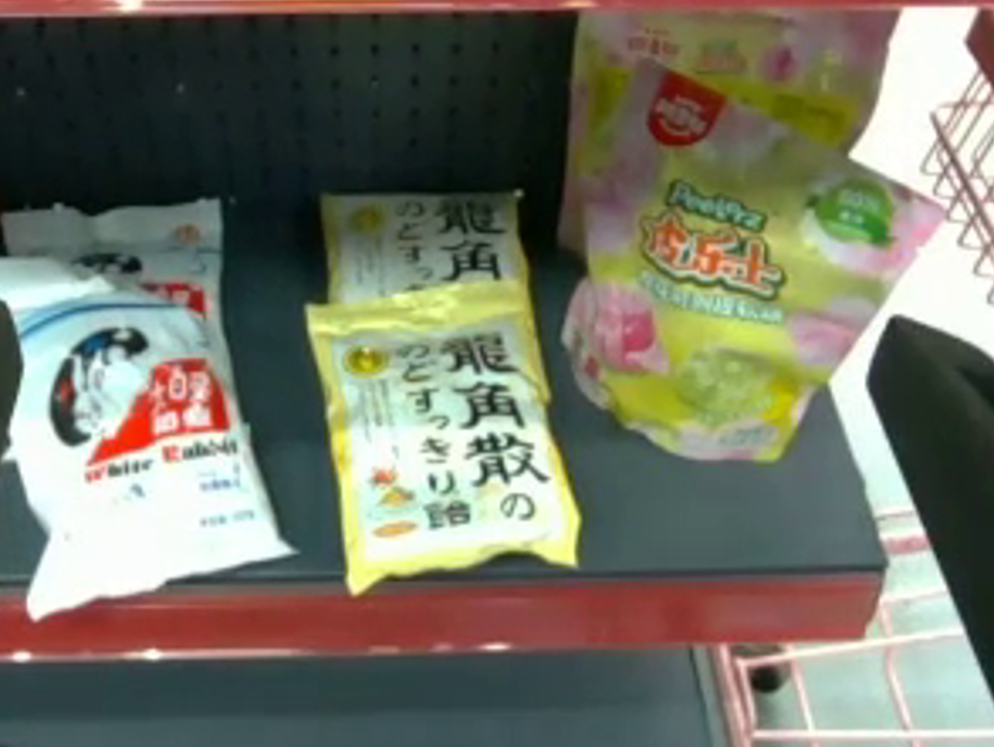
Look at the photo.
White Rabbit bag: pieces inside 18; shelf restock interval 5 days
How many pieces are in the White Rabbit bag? 18 pieces
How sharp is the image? Somewhat blurry
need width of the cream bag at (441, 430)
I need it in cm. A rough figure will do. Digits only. 12
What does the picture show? A dark store shelf with a red front edge holds bags of candy in white, yellow, and pink and green packaging, with pink wire baskets at the right.
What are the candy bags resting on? A dark shelf
